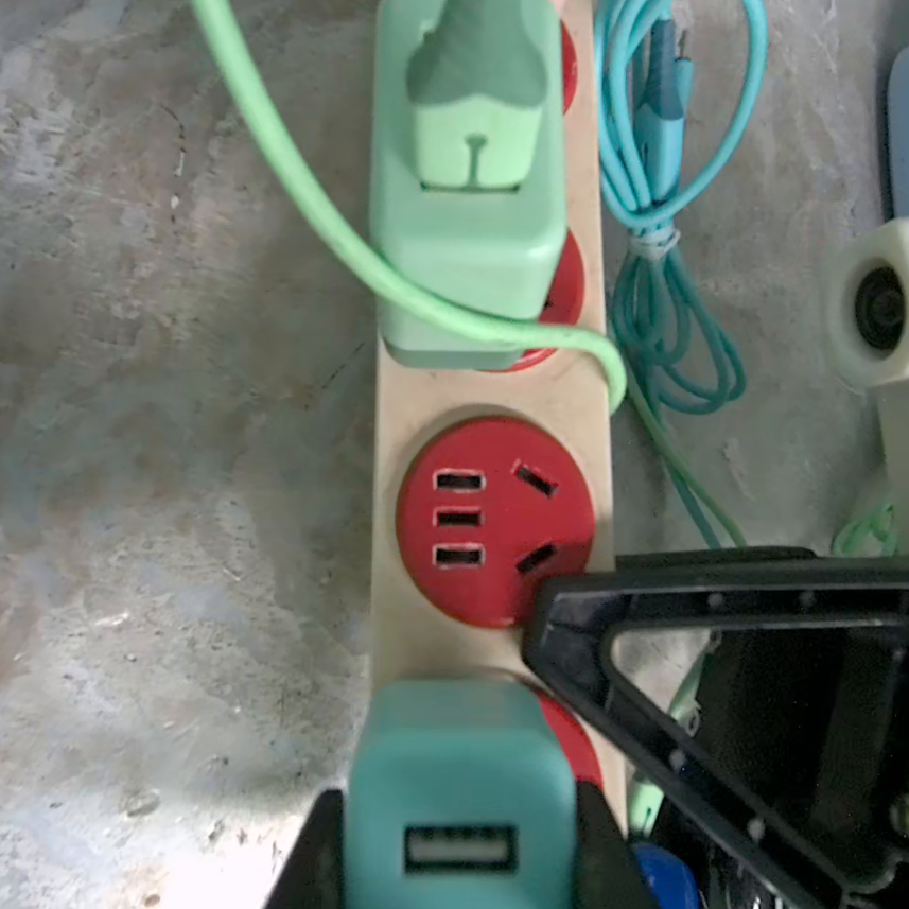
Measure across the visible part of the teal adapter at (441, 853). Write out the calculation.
True size ≈ 2.7 cm
Edge pixels: (343, 853), (575, 853)
Apparent size = 575 - 343 = 232 px
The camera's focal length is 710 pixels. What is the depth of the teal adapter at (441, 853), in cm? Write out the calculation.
Distance = focal length × true size / apparent size = 710 × 2.7 / 232 = 8.3 cm
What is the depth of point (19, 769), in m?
0.144
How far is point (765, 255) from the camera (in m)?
0.261
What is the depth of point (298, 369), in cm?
17.3
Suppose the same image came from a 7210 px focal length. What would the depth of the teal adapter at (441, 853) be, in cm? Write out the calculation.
Distance = focal length × true size / apparent size = 7210 × 2.7 / 232 = 83.9 cm
